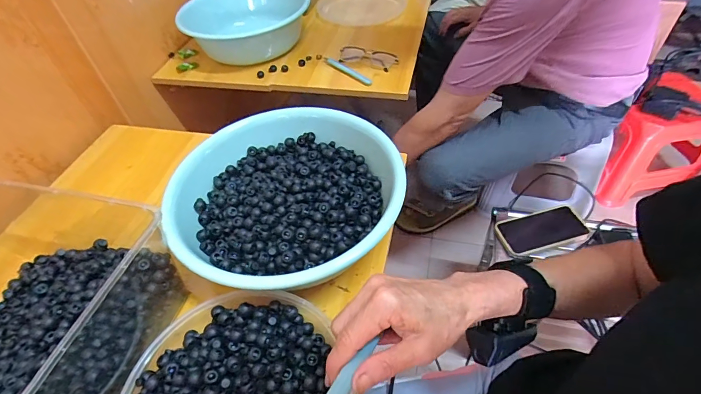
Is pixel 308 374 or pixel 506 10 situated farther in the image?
pixel 506 10

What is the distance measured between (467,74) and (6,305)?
754 millimetres

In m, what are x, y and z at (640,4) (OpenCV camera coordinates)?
(0.504, -0.335, 0.656)

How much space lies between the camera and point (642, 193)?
42.58 inches

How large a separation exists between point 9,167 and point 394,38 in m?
0.852

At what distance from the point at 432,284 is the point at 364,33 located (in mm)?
835

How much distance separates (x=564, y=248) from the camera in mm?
703

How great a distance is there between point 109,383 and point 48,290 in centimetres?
18.1

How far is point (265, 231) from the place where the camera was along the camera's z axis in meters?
0.461

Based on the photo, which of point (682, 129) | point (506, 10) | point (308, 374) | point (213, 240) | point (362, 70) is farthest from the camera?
point (682, 129)

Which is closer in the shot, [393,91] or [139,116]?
[393,91]

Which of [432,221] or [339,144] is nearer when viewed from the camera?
[339,144]

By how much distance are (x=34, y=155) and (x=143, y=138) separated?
16.8cm

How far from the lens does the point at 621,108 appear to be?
2.555 feet

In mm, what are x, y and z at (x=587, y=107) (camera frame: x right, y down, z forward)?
(491, -186, 783)

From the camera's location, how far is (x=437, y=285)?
30.7 cm

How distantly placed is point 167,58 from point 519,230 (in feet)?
2.863

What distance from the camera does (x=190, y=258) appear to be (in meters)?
0.407

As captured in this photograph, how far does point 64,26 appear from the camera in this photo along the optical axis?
0.666 meters

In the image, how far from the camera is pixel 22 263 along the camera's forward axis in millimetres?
545

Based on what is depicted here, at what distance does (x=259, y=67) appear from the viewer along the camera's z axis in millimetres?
828

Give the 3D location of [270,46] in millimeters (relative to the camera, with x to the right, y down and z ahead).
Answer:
(-178, -334, 838)

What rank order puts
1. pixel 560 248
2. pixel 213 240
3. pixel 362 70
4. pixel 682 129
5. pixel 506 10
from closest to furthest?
pixel 213 240 < pixel 506 10 < pixel 560 248 < pixel 362 70 < pixel 682 129
